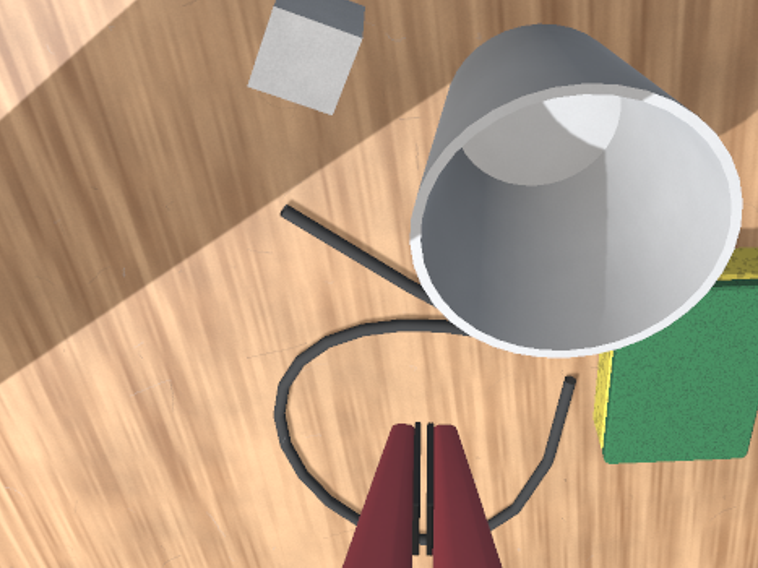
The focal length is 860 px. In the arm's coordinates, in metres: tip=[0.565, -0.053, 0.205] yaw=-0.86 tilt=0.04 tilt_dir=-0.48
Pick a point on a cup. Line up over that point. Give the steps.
Cup: pixel (568, 198)
Where the gripper would land: (408, 46)
Error right in the image ~ 0.056 m
Error up in the image ~ -0.053 m
Image right, in the arm's axes = (cos(yaw), sin(yaw)) = (cos(-0.86), sin(-0.86)) = (0.652, -0.758)
Image up, in the arm's axes = (-sin(yaw), cos(yaw)) = (0.758, 0.652)
Move = error right * image right + error up * image up = 0.056 * (0.652, -0.758) + (-0.053) * (0.758, 0.652) = (-0.004, -0.077) m
Target = tip + move = (0.565, -0.053) + (-0.004, -0.077) = (0.561, -0.130) m
Distance to move = sqrt((-0.004)**2 + (-0.077)**2) = 0.077 m
Lined up before the move (within 0.02 m)? 0.077 >= 0.02, so no
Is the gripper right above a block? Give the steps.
Block: pixel (309, 46)
Where the gripper would land: (408, 46)
Error right in the image ~ -0.031 m
Error up in the image ~ 0.012 m
Image right, in the arm's axes = (cos(yaw), sin(yaw)) = (cos(-0.86), sin(-0.86)) = (0.652, -0.758)
Image up, in the arm's axes = (-sin(yaw), cos(yaw)) = (0.758, 0.652)
Move = error right * image right + error up * image up = -0.031 * (0.652, -0.758) + 0.012 * (0.758, 0.652) = (-0.011, 0.031) m
Target = tip + move = (0.565, -0.053) + (-0.011, 0.031) = (0.554, -0.022) m
Distance to move = sqrt((-0.011)**2 + 0.031**2) = 0.033 m
Lined up (within 0.02 m)? 0.033 >= 0.02, so no
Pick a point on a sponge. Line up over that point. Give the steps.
Sponge: pixel (693, 374)
Where the gripper would land: (408, 46)
Error right in the image ~ 0.111 m
Error up in the image ~ -0.127 m
Image right, in the arm's axes = (cos(yaw), sin(yaw)) = (cos(-0.86), sin(-0.86)) = (0.652, -0.758)
Image up, in the arm's axes = (-sin(yaw), cos(yaw)) = (0.758, 0.652)
Move = error right * image right + error up * image up = 0.111 * (0.652, -0.758) + (-0.127) * (0.758, 0.652) = (-0.024, -0.167) m
Target = tip + move = (0.565, -0.053) + (-0.024, -0.167) = (0.541, -0.220) m
Distance to move = sqrt((-0.024)**2 + (-0.167)**2) = 0.169 m
Lined up before the move (within 0.02 m)? 0.169 >= 0.02, so no
